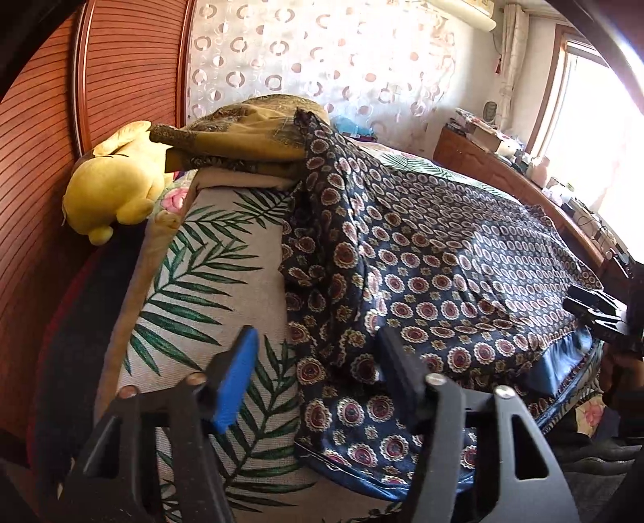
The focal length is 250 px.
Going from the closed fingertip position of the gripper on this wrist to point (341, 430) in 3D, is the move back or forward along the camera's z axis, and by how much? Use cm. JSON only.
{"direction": "back", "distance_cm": 3.4}

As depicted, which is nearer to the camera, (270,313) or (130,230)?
(270,313)

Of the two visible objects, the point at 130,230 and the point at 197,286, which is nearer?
the point at 197,286

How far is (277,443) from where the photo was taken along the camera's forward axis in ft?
0.310

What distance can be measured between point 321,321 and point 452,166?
229.5 cm

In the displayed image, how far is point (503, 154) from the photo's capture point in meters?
1.343

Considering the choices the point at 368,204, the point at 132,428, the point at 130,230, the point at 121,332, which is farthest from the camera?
the point at 130,230

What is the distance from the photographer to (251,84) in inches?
60.76

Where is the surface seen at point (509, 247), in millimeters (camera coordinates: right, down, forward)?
(257, -31, 256)

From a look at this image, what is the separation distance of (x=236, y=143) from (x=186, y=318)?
163 millimetres

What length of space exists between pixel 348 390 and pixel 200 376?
0.232 ft

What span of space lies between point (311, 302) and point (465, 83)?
2.665 meters

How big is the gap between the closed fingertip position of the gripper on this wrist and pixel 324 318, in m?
0.012

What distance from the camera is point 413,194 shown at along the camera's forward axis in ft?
0.930

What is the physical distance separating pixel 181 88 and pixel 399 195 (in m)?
1.225

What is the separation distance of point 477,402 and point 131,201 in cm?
57.9

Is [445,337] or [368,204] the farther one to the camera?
[368,204]

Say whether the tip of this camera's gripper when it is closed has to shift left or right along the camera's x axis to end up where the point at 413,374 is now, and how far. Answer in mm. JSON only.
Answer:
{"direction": "right", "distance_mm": 34}

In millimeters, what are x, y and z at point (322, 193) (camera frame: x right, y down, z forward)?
(4, -54, 170)

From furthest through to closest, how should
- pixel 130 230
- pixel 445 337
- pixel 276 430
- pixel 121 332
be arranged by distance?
pixel 130 230 > pixel 121 332 > pixel 445 337 > pixel 276 430

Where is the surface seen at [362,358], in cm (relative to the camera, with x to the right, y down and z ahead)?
(2.2, 4.1, 11.1)

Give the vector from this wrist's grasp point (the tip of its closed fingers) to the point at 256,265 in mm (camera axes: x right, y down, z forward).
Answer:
(-41, -38, 39)

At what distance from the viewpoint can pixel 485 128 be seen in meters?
1.361

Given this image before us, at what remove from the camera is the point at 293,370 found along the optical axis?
123 millimetres

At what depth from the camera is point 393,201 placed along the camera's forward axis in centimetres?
24.5

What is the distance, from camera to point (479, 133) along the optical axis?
146.6 centimetres

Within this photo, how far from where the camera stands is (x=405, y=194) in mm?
267
